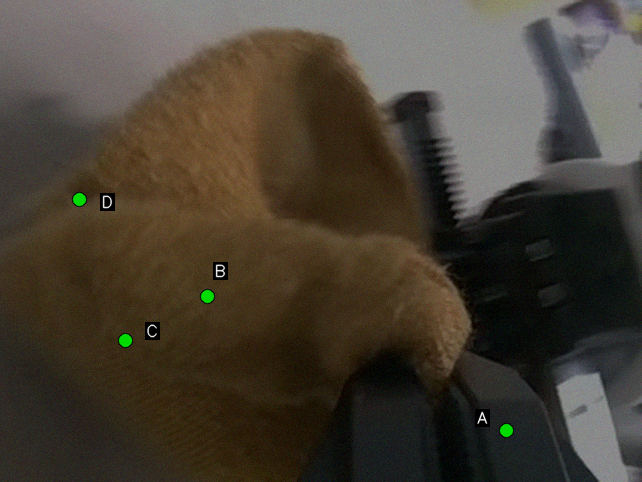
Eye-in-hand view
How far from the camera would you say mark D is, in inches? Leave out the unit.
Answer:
4.7
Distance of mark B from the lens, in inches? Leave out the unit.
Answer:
3.5
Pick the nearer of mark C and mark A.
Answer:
mark A
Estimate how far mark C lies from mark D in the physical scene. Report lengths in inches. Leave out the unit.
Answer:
1.3
